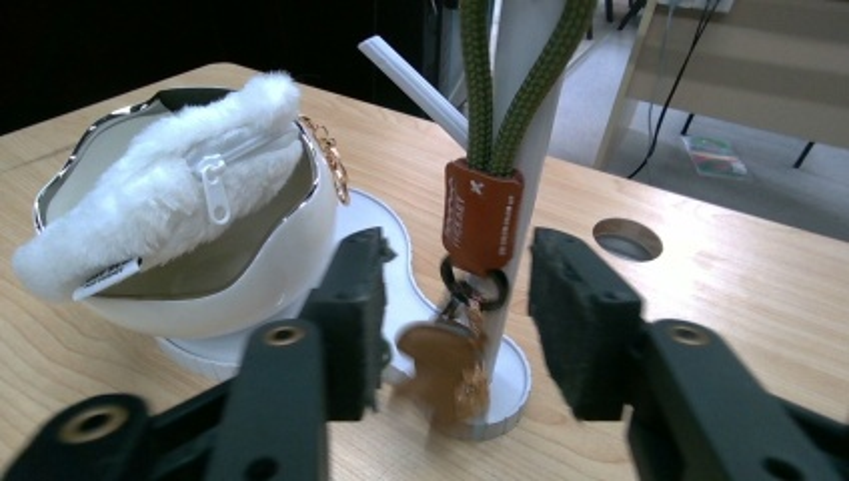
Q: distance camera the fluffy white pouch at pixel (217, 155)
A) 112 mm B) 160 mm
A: B
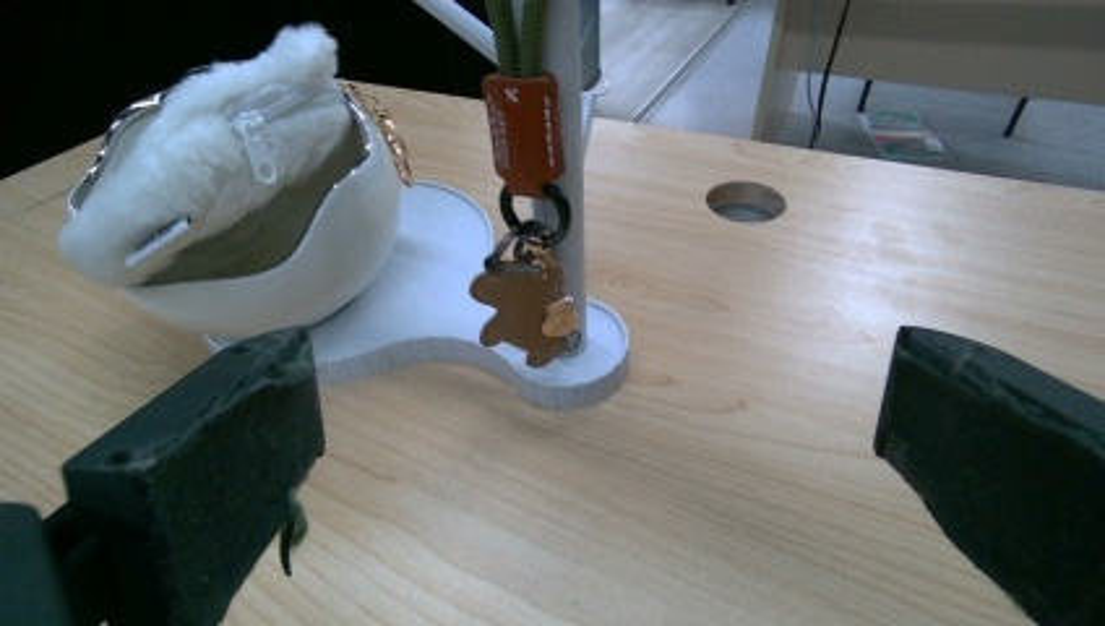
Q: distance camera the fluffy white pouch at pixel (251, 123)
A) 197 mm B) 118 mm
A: A
